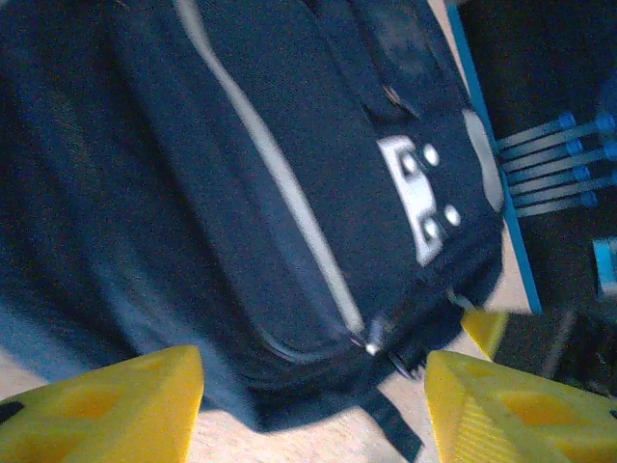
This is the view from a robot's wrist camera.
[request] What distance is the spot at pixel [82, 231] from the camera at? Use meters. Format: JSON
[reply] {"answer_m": 0.177}
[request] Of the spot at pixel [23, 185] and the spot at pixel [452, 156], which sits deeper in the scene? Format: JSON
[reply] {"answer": "spot at pixel [452, 156]"}
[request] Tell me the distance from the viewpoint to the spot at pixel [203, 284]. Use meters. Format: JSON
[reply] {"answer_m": 0.198}
